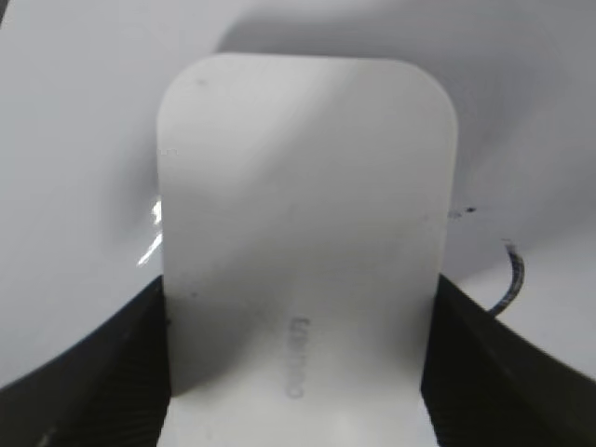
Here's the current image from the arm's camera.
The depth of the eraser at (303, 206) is 10.0 centimetres.
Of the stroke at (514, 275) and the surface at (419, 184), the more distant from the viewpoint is the stroke at (514, 275).
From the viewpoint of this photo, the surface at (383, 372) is 10.9 centimetres away.
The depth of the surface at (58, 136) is 13.9 centimetres.
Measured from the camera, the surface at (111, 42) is 12.8 centimetres away.
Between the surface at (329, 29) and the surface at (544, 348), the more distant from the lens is the surface at (544, 348).
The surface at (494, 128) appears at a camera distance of 12.8 centimetres.
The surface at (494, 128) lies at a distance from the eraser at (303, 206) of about 6.4 centimetres.
